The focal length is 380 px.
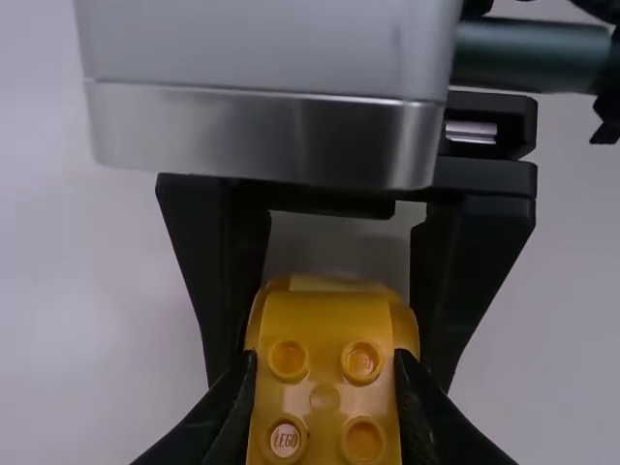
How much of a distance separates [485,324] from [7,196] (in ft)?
0.715

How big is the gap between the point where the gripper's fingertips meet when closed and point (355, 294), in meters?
0.022

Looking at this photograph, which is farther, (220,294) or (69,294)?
(69,294)

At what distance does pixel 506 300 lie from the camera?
0.162 meters

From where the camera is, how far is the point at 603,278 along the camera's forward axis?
0.562 feet

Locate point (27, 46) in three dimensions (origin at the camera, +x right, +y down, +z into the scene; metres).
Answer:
(-0.172, -0.112, 0.222)

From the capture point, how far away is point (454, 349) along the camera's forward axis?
0.345 feet

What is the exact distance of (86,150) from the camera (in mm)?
187

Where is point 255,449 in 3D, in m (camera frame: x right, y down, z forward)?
(-0.013, 0.046, 0.080)

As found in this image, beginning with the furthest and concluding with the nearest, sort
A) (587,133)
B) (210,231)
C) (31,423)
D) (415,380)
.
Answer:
1. (587,133)
2. (31,423)
3. (210,231)
4. (415,380)

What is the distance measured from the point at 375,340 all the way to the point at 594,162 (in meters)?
0.195

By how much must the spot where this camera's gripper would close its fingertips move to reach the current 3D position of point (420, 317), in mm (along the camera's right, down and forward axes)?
(31, -10, 21)

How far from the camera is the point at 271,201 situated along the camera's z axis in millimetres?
116

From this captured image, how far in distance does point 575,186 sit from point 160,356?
21.6cm

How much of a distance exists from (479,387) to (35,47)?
0.296 meters

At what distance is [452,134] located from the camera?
0.314 feet

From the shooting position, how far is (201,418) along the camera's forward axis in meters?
0.061

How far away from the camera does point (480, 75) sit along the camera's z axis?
0.062 meters

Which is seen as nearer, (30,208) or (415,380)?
(415,380)

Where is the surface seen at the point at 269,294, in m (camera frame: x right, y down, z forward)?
(-0.013, 0.016, 0.103)

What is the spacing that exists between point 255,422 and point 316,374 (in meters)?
0.017

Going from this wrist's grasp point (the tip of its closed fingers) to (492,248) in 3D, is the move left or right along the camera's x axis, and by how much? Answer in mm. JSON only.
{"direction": "right", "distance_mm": 42}

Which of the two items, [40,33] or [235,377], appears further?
[40,33]

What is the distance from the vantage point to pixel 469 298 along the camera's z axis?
9.8 centimetres

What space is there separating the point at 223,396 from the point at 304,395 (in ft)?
0.073

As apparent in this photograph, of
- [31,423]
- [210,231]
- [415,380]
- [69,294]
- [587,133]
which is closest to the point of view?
[415,380]

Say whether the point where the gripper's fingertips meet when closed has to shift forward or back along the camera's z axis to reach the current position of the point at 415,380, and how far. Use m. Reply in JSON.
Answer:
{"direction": "back", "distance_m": 0.020}
